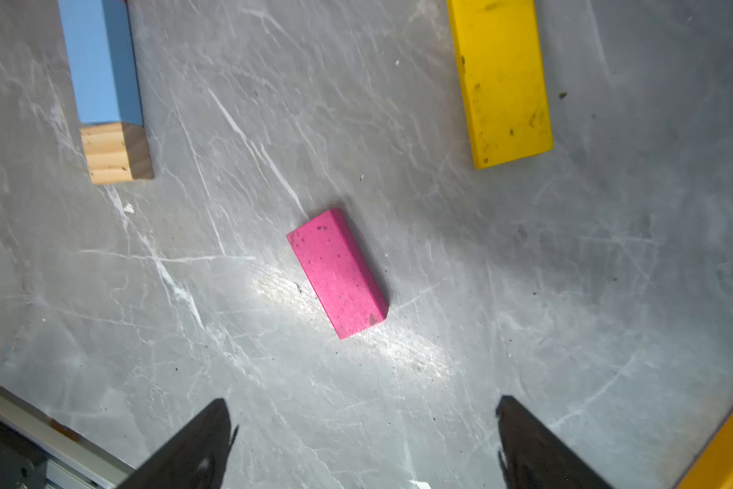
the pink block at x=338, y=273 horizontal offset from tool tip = 0.014 meters to the left
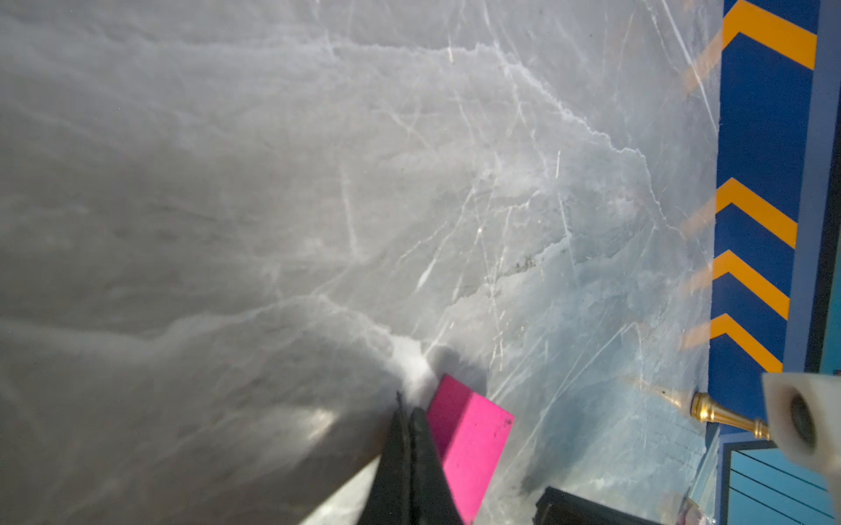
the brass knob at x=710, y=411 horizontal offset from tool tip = 0.322 meters to the right
